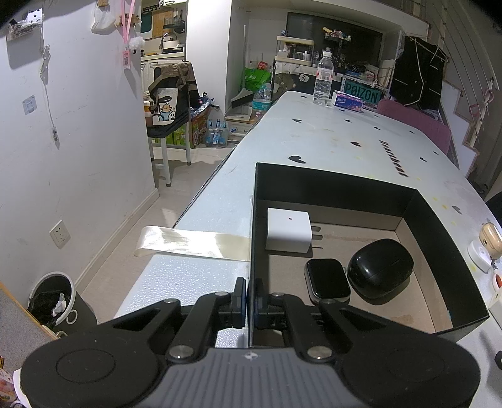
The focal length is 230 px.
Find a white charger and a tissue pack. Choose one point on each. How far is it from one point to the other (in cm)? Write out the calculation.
White charger: at (287, 231), depth ≈ 21.0 cm
Tissue pack: at (347, 102), depth ≈ 78.2 cm
Gap in the image plane ≈ 61.9 cm
Depth gap = 78.2 - 21.0 = 57.2 cm
Distance = √(gap in the image plane² + depth gap²) = √(61.9² + 57.2²) = 84.3 cm
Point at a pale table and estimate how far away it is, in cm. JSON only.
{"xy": [329, 138], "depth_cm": 49.5}
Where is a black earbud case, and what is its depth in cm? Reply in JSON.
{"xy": [380, 267], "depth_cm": 18.2}
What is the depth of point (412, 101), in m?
1.327
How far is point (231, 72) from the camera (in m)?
1.788
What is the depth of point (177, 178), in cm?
163.7
